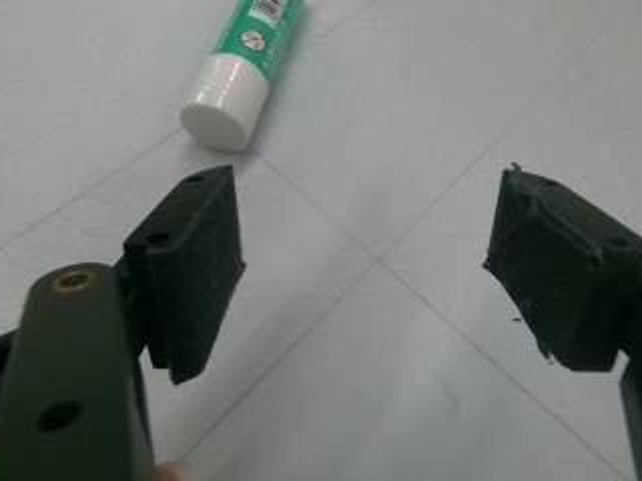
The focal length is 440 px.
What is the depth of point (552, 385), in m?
0.142
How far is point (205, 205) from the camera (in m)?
0.090
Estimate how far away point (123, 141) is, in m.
0.167
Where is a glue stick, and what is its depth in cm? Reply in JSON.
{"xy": [245, 61], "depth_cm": 15.8}
